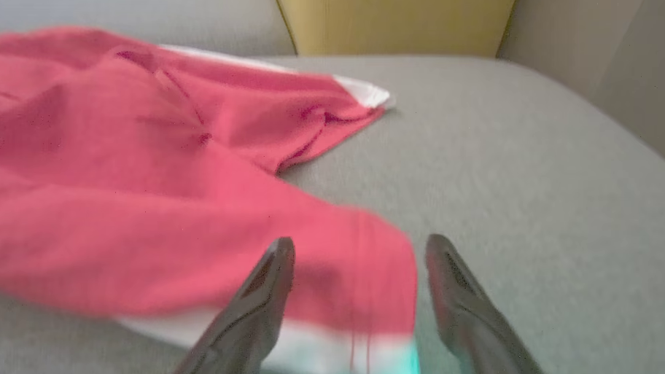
how far behind the point at x=197, y=359, depth-wise, is the point at x=664, y=74 (inches)? Just the number.
14.7

How far back from the lens is the point at x=35, y=244 (inches)? Just the number.
5.5

Depth estimate for the point at x=146, y=224, please. [inches] Just the number.
5.8

Depth check: which is nearer the camera, the point at x=646, y=121 or the point at x=177, y=1?
point at x=646, y=121

How far into the scene is the point at x=508, y=47, counting from the camera (inches)? Just the number.
22.2

Estimate the distance that separates the point at x=664, y=74 and the point at x=197, y=359. [inches] Just the number.
24.3

